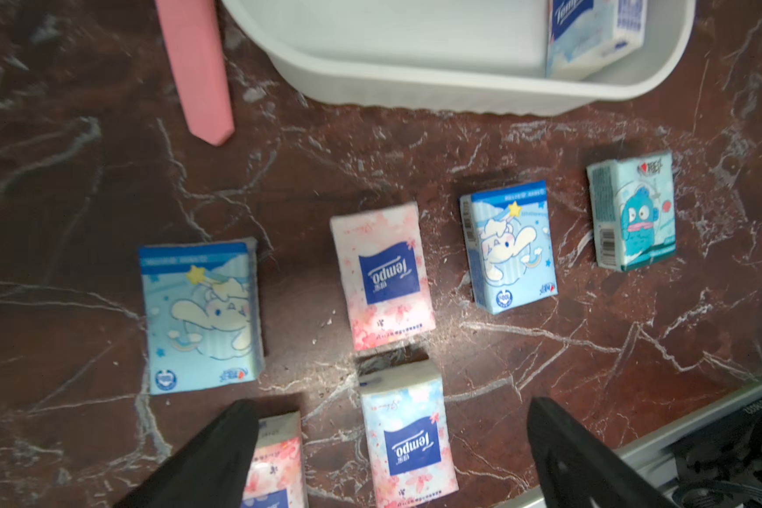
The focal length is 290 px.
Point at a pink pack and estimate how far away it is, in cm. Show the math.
Location: (376, 237)
Endpoints: (373, 211), (397, 340)
Apparent span = √((397 − 373)² + (340 − 211)²) = 131 px
True span ≈ 7.3 cm
Depth = focal length × true span / apparent span = 290 × 7.3 / 131 = 16.2 cm
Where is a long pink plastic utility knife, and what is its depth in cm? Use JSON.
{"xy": [178, 18], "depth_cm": 16.0}
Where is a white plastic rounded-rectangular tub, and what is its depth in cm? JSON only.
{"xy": [411, 45], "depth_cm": 19.2}
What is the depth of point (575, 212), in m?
0.229
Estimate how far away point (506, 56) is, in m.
0.206
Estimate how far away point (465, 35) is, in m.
0.199
